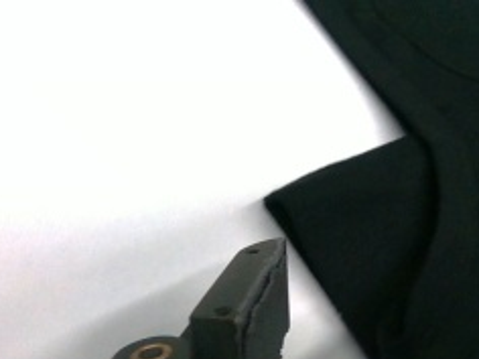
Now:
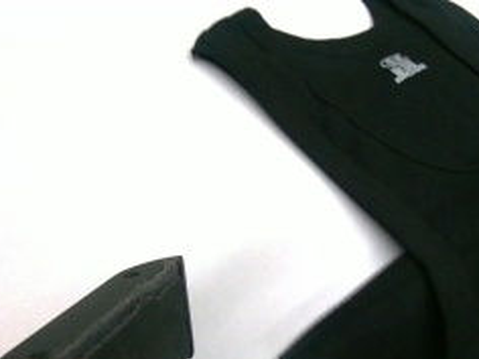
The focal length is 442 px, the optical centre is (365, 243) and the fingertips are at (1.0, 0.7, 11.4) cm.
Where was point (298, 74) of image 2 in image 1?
out of view
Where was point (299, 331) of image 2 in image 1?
[292, 179]
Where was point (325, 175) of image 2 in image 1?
[342, 51]
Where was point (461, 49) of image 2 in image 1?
out of view
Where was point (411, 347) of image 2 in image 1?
[401, 214]
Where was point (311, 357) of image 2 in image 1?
[298, 202]
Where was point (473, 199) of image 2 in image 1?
out of view
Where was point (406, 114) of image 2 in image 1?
[436, 21]
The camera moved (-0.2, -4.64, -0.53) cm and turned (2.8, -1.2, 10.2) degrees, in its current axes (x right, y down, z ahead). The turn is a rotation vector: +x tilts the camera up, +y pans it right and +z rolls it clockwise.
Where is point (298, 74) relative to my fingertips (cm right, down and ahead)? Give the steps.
Match in image 1: out of view, so can't triangulate
Depth ≈ 26.1 cm
Right of the camera = (x - centre x) × depth / focal length = (298 - 365) × 26.1 / 442 = -4.0 cm
Down from the camera = (y - centre y) × depth / focal length = (74 - 243) × 26.1 / 442 = -10.0 cm
From the fingertips = (right, down, depth) - fingertips = (-4.0, -10.0, 26.1) - (1.0, 0.7, 11.4) = (-5.0, -10.7, 14.7) cm
Between the fingers? no
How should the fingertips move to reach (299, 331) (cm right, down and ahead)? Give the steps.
Match in image 1: (292, 179)
Lens distortion: small
Corrected for the turn = (292, 179) rotated by (-2.8, 1.2, -10.2) degrees = (294, 214)
Parallax in y = 214 - 331 = -117 px
Pixels from centre = 214 - 243 = -29 px
Depth = (focal length × move down - pixels from centre × move ahead) / parallax = (442 × (-4.64) - (-29) × (-0.53)) / (-117) = (-2050.88 - 15.37) / (-117) = -2066.25 / (-117) = 17.7 cm
Right of the camera = (x - centre x) × depth / focal length = (299 - 365) × 17.7 / 442 = -2.6 cm
Down from the camera = (y - centre y) × depth / focal length = (331 - 243) × 17.7 / 442 = 3.5 cm
From the fingertips = (right, down, depth) - fingertips = (-2.6, 3.5, 17.7) - (1.0, 0.7, 11.4) = (-3.6, 2.8, 6.3) cm
Between the fingers? no
